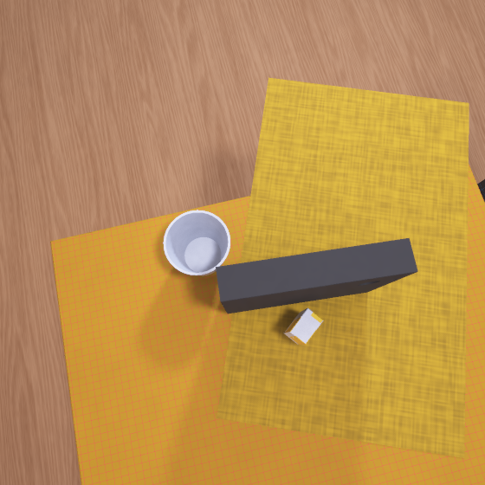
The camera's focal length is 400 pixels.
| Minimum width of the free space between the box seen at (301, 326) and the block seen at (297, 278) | 0.013 m |
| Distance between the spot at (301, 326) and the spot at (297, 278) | 0.104 m |
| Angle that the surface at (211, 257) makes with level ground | 0° |
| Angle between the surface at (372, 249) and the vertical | 90° |
